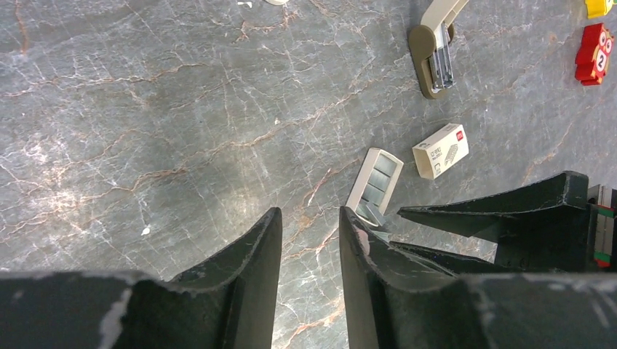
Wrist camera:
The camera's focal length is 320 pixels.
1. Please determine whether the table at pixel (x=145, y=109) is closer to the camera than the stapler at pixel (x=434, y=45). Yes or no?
Yes.
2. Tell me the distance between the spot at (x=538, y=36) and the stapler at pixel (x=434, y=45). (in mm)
213 millimetres.
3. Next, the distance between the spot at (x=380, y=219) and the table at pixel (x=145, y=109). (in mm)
180 millimetres.
